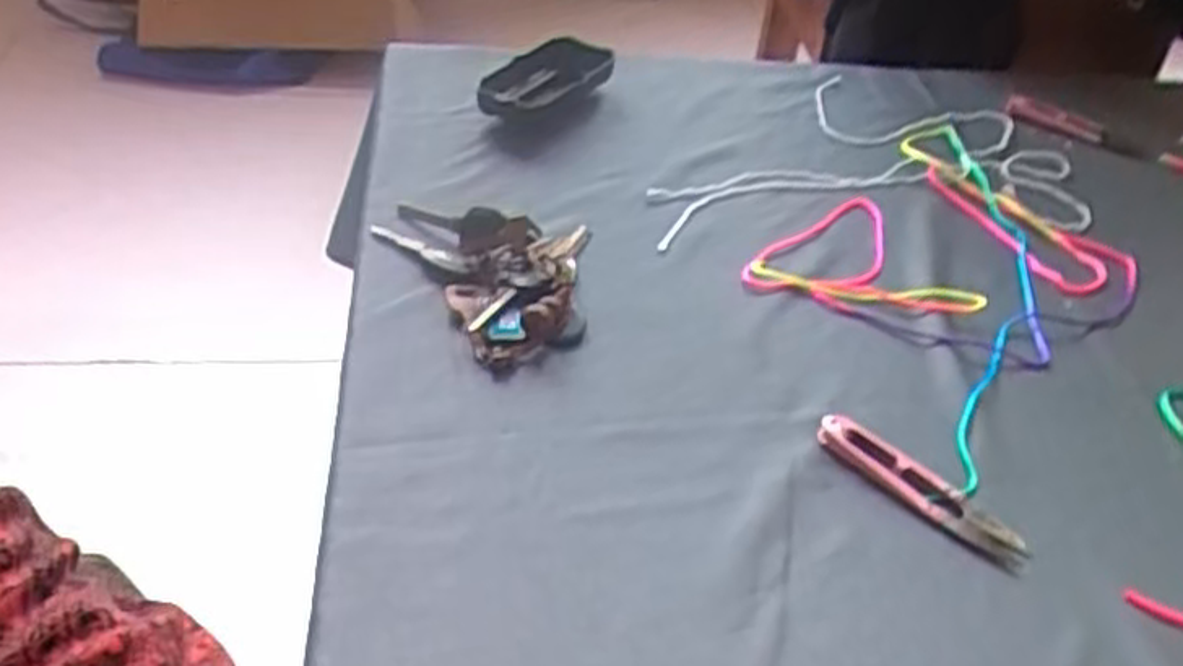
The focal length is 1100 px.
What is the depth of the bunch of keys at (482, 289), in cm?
57.5
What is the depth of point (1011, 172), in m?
0.73
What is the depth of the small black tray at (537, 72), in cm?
74.4
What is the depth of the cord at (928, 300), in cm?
63.1
